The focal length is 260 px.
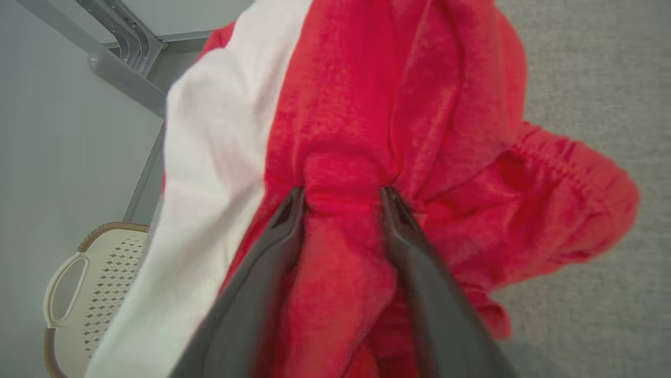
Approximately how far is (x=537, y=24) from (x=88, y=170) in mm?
589

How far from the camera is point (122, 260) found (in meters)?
0.469

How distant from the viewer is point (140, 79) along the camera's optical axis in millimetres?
441

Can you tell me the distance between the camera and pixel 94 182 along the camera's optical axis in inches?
16.71

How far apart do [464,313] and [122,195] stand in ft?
1.960

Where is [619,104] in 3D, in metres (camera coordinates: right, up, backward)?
(0.105, 0.028, -0.088)

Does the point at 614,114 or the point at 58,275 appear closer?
the point at 614,114

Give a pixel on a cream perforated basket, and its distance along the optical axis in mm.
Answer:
(88, 293), 425 mm

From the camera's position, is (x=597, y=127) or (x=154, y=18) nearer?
(x=597, y=127)

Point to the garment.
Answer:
[366,105]

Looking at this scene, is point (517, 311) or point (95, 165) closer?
point (517, 311)

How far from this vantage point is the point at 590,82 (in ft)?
0.308

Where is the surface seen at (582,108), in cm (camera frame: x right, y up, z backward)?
(9.2, 2.7, -9.1)

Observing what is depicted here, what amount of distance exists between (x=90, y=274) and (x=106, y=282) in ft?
0.109

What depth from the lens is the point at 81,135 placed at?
39.4 centimetres

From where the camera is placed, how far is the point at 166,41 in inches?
25.96

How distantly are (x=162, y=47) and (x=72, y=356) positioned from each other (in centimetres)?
70.1

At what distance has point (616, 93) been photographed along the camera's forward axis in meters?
0.090

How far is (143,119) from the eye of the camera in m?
0.486
